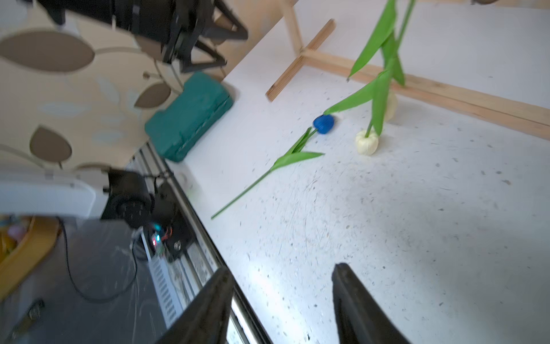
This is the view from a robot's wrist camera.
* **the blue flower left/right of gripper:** Right.
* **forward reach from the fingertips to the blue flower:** 31.4 centimeters.
